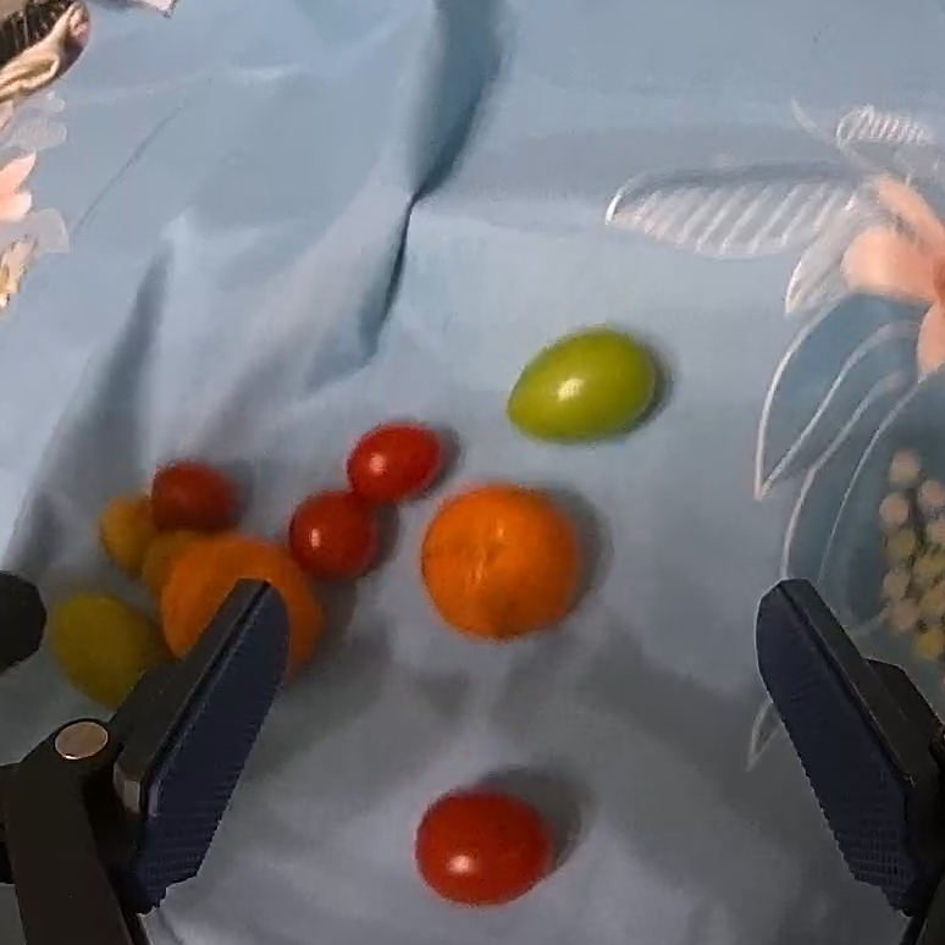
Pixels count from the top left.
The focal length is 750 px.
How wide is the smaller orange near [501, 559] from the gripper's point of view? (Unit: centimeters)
4.2 centimeters

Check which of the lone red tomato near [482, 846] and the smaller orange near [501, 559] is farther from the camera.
The smaller orange

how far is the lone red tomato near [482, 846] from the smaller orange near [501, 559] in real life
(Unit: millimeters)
70 millimeters

